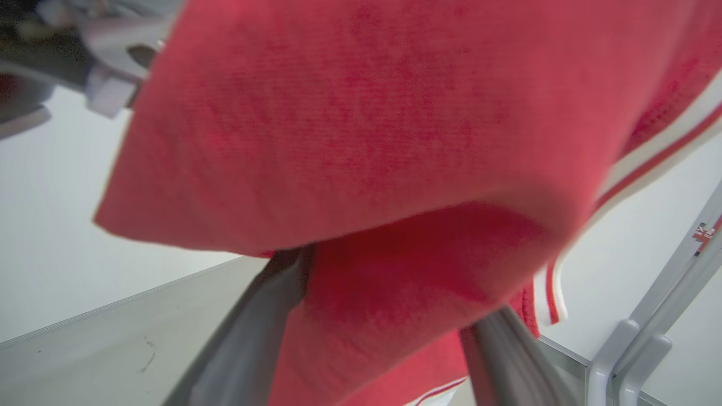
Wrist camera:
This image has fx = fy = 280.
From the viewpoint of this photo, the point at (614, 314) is 0.624 m away.
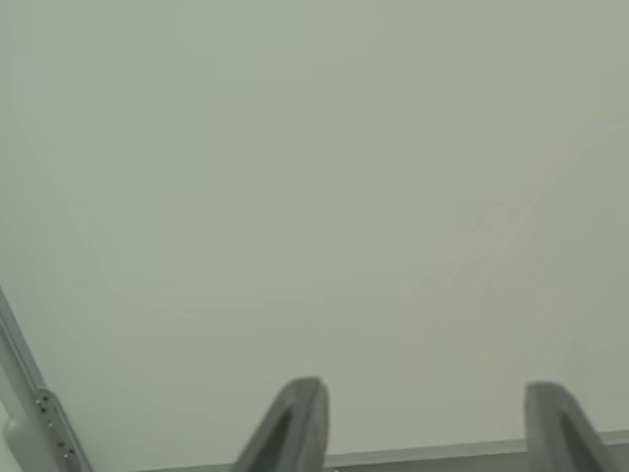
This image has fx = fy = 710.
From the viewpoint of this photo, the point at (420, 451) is 0.913 m away.
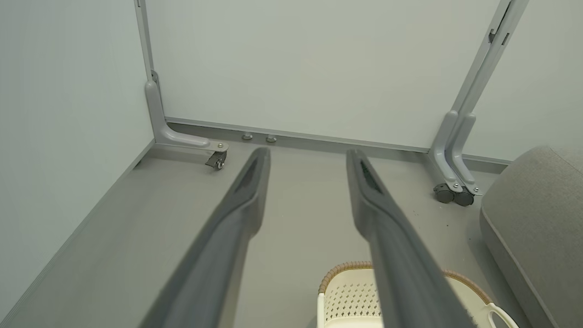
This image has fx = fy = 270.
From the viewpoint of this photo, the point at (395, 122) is 0.874 m away.
